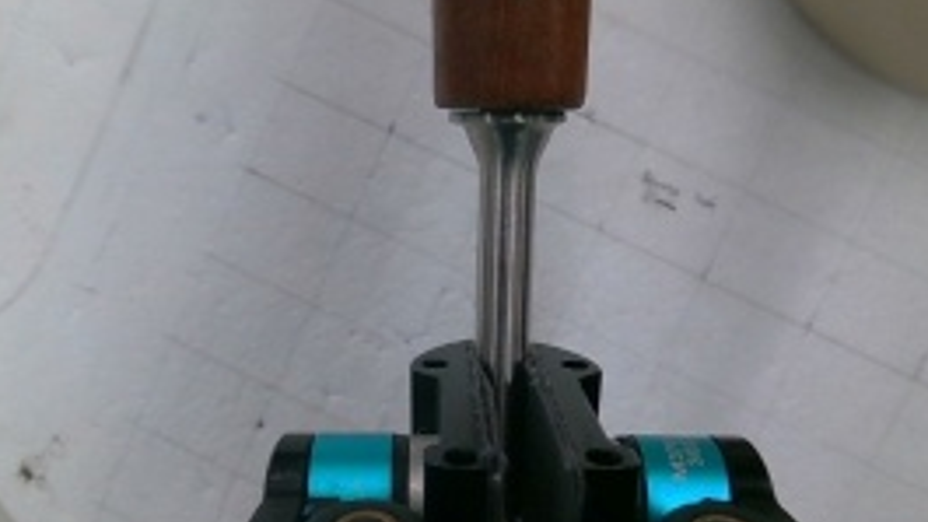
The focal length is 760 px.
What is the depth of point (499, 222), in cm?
9.3
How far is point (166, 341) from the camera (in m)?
0.16
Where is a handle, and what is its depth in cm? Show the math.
Position in the image: (513, 22)
Opposite edges: (435, 33), (586, 33)
Span in pixels = 586 - 435 = 151 px
Actual span ≈ 1.7 cm
Depth = focal length * actual span / span in pixels = 760 * 1.7 / 151 = 8.6 cm
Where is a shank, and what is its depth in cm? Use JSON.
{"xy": [495, 236], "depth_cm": 9.4}
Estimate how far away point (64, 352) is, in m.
0.16
